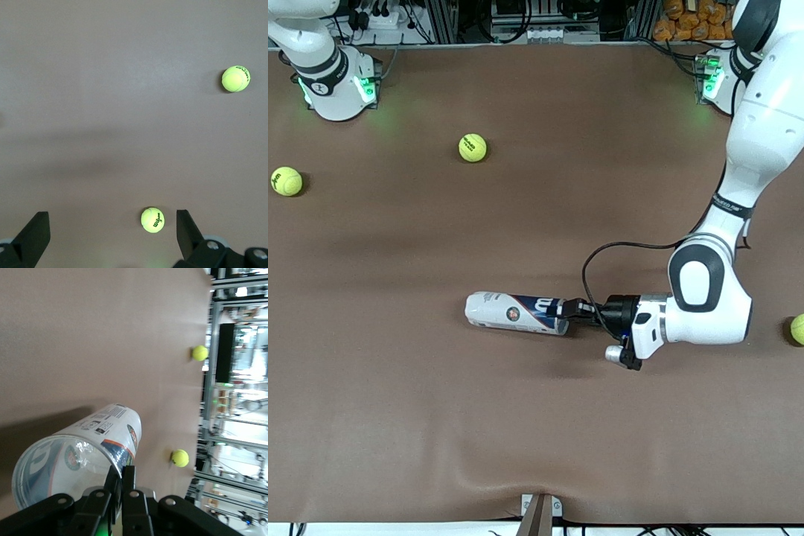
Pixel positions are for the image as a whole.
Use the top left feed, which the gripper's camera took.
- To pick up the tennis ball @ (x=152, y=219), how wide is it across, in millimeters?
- Approximately 66 mm.
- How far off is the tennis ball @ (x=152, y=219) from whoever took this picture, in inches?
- 23.7 in, roughly.
